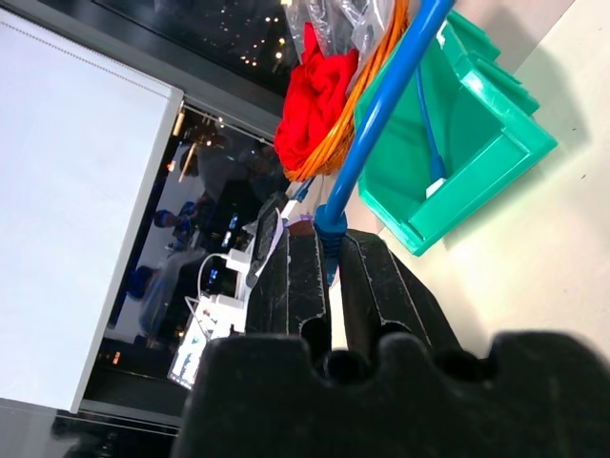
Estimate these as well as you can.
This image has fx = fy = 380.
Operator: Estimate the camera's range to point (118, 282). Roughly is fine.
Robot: 107 centimetres
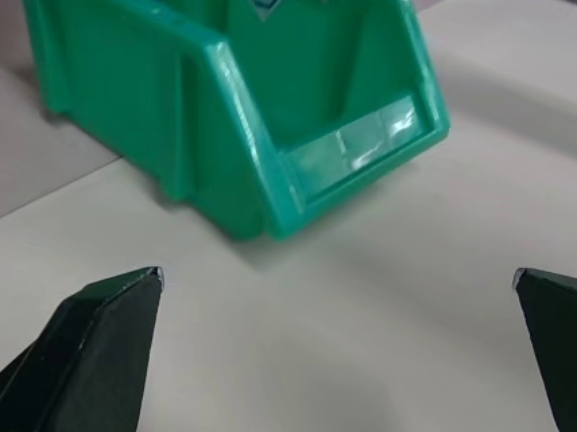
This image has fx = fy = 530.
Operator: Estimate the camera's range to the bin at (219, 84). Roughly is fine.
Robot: 16 centimetres
